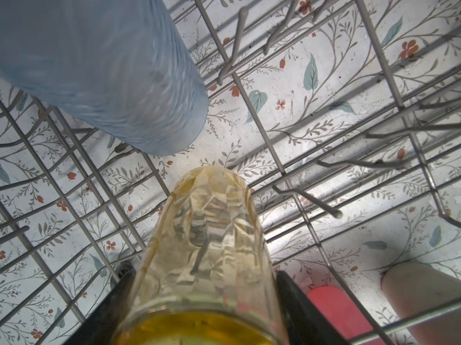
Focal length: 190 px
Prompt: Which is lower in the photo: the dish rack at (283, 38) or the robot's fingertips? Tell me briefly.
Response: In the photo, the robot's fingertips appear lower than the dish rack at (283, 38).

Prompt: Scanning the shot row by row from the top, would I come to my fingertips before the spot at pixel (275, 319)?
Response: Yes.

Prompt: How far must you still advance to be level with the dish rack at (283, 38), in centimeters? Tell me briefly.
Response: Approximately 16.7 centimeters.

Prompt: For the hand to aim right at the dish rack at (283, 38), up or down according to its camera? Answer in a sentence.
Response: Shift up, then it points at the dish rack at (283, 38).

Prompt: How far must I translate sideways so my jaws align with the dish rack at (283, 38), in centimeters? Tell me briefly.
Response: Roughly 8.2 centimeters right for the dish rack at (283, 38).

